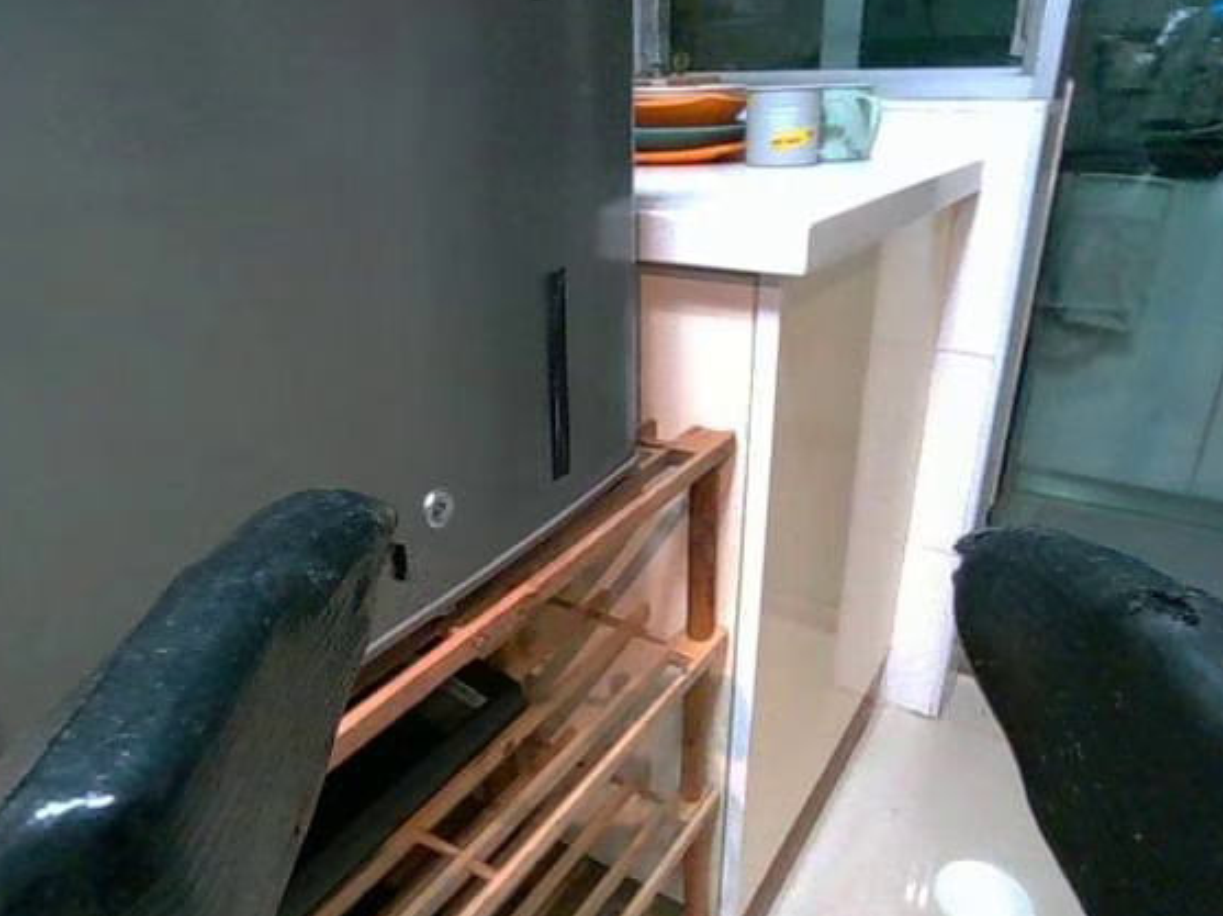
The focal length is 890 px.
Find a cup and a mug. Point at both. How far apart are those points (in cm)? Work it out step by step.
Cup: at (784, 113), depth ≈ 92.2 cm
Mug: at (853, 113), depth ≈ 93.0 cm
Gap in the image plane ≈ 7.3 cm
Depth gap = 93.0 - 92.2 = 0.8 cm
Total distance = sqrt(gap in the image plane^2 + depth gap^2) = sqrt(7.3^2 + 0.8^2) = 7.3 cm
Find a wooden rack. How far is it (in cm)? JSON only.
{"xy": [486, 864], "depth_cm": 55.1}
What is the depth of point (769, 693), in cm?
79.6
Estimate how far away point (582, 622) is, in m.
0.705
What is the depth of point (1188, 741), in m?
0.066
